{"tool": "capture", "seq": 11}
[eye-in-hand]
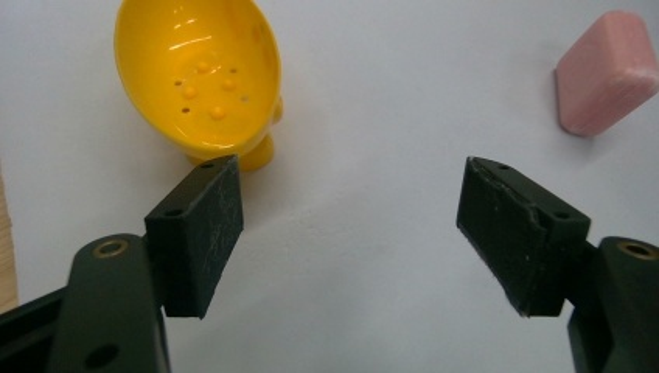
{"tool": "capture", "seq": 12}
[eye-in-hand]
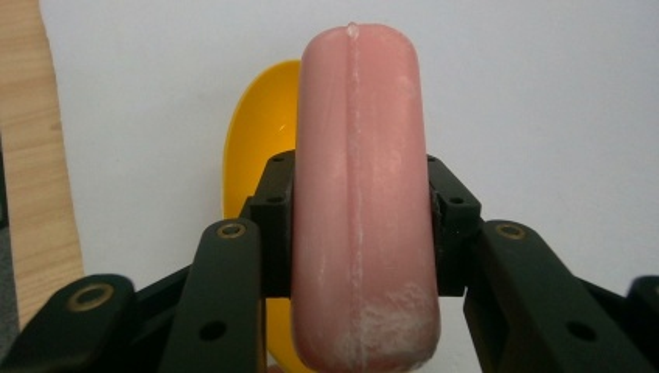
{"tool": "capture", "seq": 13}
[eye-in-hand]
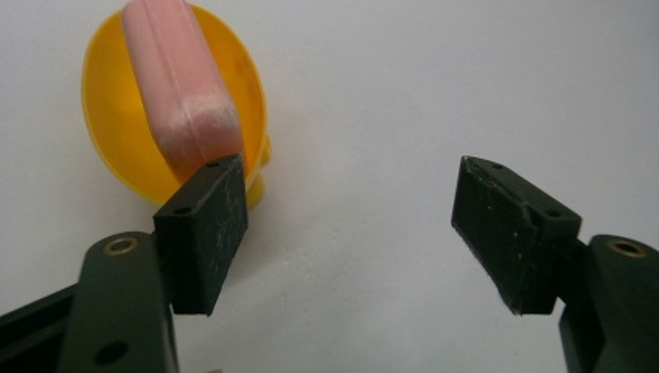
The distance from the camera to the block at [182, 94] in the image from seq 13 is 11.1 centimeters.
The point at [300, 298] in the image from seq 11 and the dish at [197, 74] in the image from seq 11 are 13.8 centimeters apart.
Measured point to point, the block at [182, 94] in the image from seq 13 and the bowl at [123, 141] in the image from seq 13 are 6.5 centimeters apart.
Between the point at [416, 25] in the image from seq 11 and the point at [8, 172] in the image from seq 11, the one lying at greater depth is the point at [416, 25] in the image from seq 11.
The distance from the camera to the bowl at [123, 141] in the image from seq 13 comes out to 15.5 centimeters.
